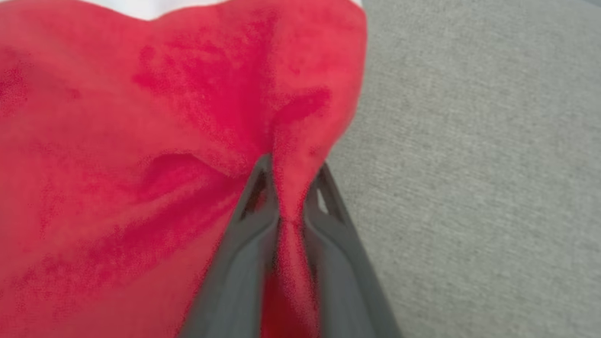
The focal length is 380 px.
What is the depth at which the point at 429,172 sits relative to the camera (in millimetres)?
165

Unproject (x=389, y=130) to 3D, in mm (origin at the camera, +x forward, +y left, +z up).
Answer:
(170, -40, 18)

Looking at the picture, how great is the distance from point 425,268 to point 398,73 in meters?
0.090

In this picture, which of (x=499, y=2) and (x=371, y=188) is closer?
(x=371, y=188)

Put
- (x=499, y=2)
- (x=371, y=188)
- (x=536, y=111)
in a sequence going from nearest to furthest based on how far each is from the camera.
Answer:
(x=371, y=188) → (x=536, y=111) → (x=499, y=2)

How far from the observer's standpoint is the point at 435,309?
5.88 inches

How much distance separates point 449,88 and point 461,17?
4.8cm

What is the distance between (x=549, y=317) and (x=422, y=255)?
0.057 metres

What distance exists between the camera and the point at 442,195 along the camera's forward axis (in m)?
0.163

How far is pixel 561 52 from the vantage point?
0.649ft

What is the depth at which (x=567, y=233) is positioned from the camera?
0.165 meters

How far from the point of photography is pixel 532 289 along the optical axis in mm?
156

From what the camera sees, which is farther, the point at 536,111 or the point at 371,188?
the point at 536,111

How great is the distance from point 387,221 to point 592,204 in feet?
0.321

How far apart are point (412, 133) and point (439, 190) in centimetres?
2.8

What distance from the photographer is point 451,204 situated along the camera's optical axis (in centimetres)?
16.2

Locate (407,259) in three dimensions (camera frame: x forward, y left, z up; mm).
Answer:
(153, -43, -36)

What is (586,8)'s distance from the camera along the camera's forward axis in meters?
0.218

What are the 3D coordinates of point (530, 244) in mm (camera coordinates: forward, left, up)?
(161, -98, -32)

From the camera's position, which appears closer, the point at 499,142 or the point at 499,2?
the point at 499,142

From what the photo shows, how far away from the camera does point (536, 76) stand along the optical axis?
189 mm

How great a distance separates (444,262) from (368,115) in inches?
2.75

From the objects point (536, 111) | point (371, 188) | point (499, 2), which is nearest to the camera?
point (371, 188)
